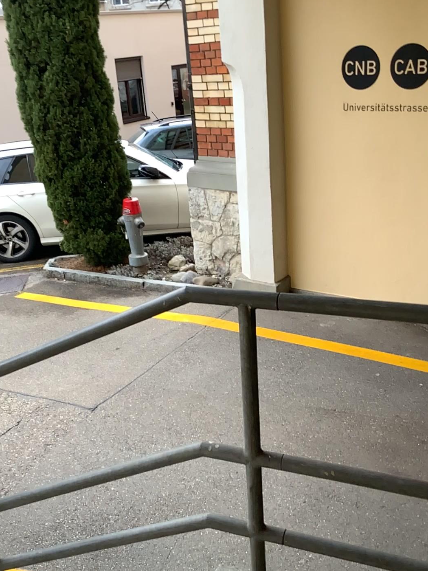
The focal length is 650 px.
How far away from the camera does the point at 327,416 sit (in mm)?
4314

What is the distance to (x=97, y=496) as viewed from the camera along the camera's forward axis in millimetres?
3583

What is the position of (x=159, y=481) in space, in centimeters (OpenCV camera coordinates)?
(-32, 114, 376)

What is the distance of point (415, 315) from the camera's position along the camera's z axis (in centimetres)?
132

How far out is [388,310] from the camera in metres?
1.33

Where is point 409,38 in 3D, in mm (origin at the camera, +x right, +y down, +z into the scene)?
(1467, -1854, 4844)

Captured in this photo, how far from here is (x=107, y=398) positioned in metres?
4.78

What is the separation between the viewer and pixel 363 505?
3.41 m

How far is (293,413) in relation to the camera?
14.4 ft

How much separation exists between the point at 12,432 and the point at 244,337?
3.30 metres

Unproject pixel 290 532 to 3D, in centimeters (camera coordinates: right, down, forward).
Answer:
(21, 67, 172)

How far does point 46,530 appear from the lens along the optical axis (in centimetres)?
342

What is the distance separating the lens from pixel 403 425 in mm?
4109

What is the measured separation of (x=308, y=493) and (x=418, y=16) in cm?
349

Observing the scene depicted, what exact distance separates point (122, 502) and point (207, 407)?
116 centimetres
